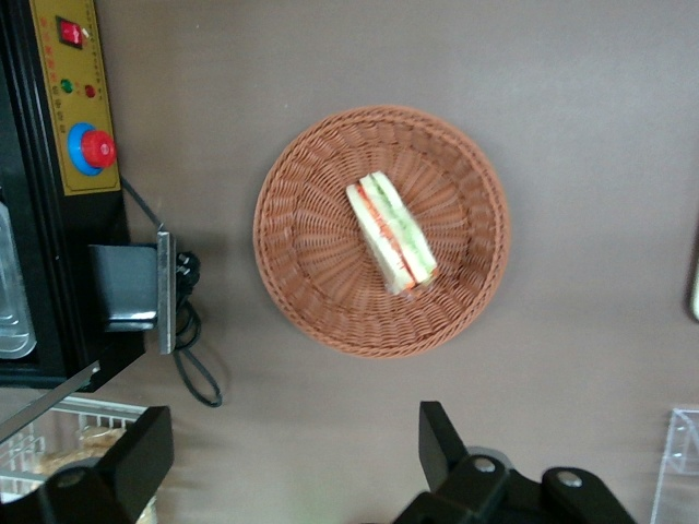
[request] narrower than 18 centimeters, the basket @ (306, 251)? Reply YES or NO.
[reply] NO
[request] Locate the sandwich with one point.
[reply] (393, 230)
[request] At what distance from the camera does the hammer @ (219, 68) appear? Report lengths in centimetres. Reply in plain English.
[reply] I'd need a view that shows the hammer, and this one doesn't.
